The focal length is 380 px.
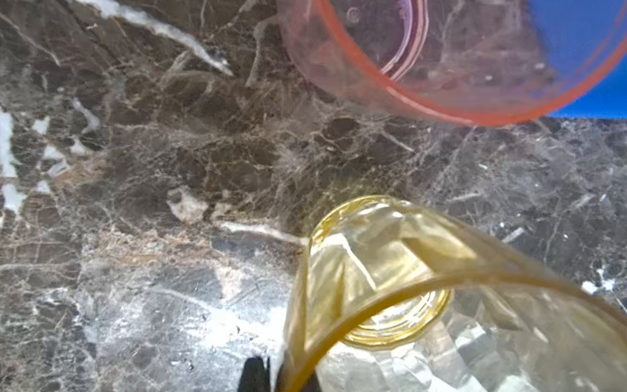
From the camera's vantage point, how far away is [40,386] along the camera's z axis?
0.158m

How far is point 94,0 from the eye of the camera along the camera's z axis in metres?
0.137

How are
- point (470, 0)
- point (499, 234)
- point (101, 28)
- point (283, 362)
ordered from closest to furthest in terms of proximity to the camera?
1. point (283, 362)
2. point (101, 28)
3. point (470, 0)
4. point (499, 234)

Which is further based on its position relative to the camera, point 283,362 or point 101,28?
point 101,28

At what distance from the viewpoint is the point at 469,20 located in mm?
174

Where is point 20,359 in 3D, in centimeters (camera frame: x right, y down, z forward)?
(-12.3, 6.4, 15.4)

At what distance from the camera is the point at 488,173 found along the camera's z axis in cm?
18.9

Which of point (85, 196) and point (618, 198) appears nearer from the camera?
point (85, 196)

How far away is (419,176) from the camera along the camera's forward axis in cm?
18.1

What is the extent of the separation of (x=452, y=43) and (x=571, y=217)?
0.101m

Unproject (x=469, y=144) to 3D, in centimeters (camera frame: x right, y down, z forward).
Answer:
(7.1, -2.3, 18.4)

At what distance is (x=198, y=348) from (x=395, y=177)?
11.3cm

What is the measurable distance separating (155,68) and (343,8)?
0.082 metres

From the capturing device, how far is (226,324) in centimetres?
17.2

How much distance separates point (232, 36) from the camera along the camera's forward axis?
15.1 cm

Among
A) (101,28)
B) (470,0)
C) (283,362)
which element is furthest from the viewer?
(470,0)

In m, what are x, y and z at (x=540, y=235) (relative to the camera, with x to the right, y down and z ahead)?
(0.109, 0.017, 0.201)

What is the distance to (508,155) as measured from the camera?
190 mm

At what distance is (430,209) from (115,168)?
0.140m

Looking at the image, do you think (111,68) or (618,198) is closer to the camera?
(111,68)

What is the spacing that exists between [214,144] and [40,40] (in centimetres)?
7.6

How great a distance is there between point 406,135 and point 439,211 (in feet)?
0.123

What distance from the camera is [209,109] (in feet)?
0.506
